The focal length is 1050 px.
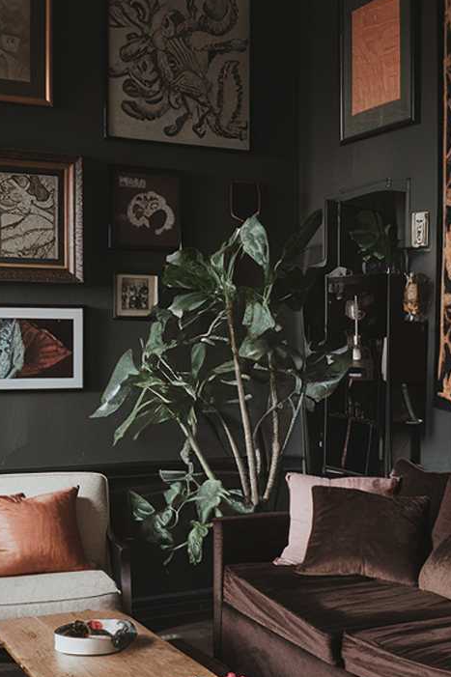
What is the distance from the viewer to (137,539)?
5.53 metres

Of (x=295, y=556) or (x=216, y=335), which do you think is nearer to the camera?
(x=295, y=556)

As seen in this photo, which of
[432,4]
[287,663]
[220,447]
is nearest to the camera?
[287,663]

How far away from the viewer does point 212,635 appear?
4.90 meters

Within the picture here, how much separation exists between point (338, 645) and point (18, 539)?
165cm

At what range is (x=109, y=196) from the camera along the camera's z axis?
17.8 feet

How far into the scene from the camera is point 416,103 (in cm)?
493

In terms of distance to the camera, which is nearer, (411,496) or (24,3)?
(411,496)

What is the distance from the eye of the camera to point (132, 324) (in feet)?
18.0

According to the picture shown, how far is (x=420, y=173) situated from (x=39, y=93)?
192 cm

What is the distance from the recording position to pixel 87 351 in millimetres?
5375

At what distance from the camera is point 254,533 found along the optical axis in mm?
4650

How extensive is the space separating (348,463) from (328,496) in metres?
1.01

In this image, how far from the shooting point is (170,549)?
17.8 feet

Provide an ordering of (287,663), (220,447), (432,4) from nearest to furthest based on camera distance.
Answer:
(287,663), (432,4), (220,447)

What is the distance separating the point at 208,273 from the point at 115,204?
739mm

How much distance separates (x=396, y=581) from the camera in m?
4.10

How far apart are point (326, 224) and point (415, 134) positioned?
847 mm

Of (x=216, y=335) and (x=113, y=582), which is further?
(x=216, y=335)

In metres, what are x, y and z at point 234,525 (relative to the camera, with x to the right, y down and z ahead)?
(0.04, 0.83, 4.62)

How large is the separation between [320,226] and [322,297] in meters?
0.41

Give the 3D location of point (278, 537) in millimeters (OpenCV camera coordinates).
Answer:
(241, 899, 4687)

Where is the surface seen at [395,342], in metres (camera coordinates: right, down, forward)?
(0.77, 0.02, 4.70)
